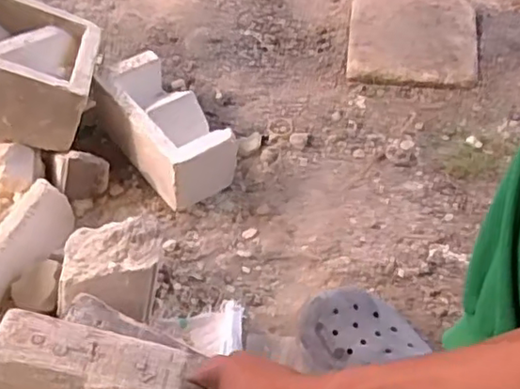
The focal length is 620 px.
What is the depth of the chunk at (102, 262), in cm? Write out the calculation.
Opposite edges: (139, 215), (139, 321)
True size ≈ 12.4 cm
Apparent size = 321 − 215 = 106 px
Distance from the camera = focal length × true size / apparent size = 620 × 12.4 / 106 = 72.5 cm
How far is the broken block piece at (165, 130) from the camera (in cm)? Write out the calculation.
Opposite edges: (100, 65), (213, 195)
True size ≈ 23.9 cm
Apparent size = √((213 − 100)² + (195 − 65)²) = 172 px
Distance from the camera = focal length × true size / apparent size = 620 × 23.9 / 172 = 86.2 cm
